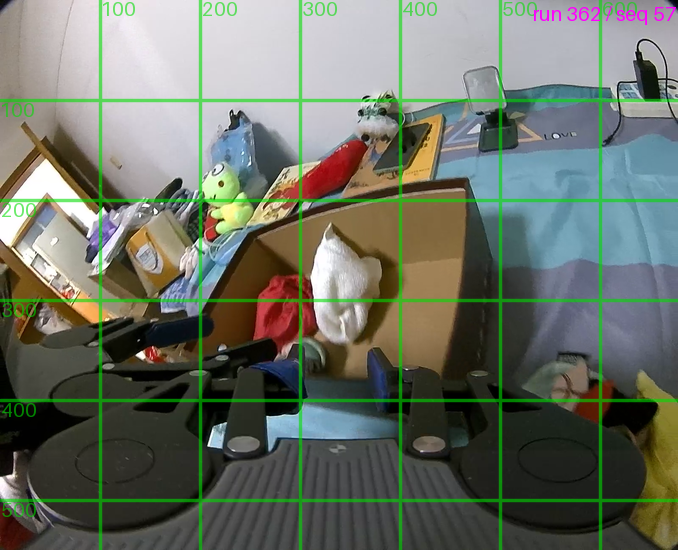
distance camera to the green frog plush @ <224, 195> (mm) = 722
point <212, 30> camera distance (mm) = 568
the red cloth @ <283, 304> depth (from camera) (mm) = 386
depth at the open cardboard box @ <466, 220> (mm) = 231
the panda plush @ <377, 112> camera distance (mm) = 595
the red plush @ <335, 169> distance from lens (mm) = 601
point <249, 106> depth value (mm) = 757
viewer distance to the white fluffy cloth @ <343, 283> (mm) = 331
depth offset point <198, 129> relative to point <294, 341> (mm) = 547
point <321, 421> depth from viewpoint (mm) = 307
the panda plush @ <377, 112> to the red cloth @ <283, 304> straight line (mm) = 458
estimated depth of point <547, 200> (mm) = 320
